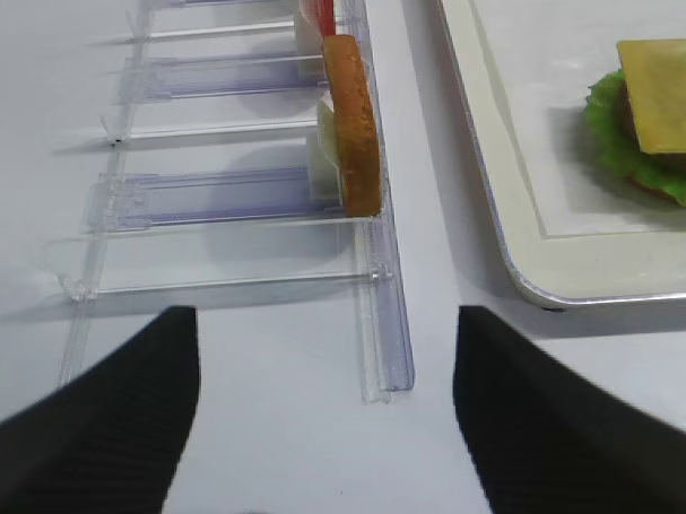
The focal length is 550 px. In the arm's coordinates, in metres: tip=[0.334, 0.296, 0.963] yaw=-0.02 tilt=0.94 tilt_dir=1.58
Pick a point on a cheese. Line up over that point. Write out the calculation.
Cheese: pixel (654, 62)
Going straight down, the gripper lands at: (339, 466)
Gap right in the image ≈ 0.187 m
Gap up in the image ≈ 0.206 m
Image right, in the arm's axes = (cos(yaw), sin(yaw)) = (cos(-0.02), sin(-0.02)) = (1.000, -0.020)
Image up, in the arm's axes = (-sin(yaw), cos(yaw)) = (0.020, 1.000)
Move = gap right * image right + gap up * image up = 0.187 * (1.000, -0.020) + 0.206 * (0.020, 1.000) = (0.191, 0.202) m
Target = tip + move = (0.334, 0.296) + (0.191, 0.202) = (0.525, 0.498) m
Length of the move = sqrt(0.191^2 + 0.202^2) = 0.278 m
Lined up to begin with (within 0.02 m)? 0.278 >= 0.02, so no
